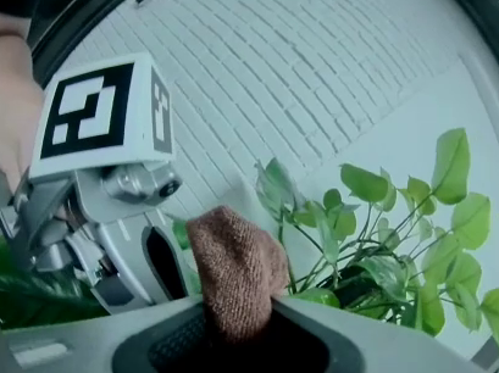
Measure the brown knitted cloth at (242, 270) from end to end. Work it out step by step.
Physical size ≈ 5.4 cm
Edge pixels: (229, 209), (257, 335)
Size in pixels = √((257 − 229)² + (335 − 209)²) = 129 px
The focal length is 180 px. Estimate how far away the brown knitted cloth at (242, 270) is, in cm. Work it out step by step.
Distance from the camera = focal length × physical size / size in pixels = 180 × 5.4 / 129 = 7.5 cm
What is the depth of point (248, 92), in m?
0.608
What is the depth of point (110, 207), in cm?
8.8
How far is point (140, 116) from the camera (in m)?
0.074
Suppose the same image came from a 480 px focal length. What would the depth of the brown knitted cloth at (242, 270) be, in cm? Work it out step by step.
Distance from the camera = focal length × physical size / size in pixels = 480 × 5.4 / 129 = 20.1 cm
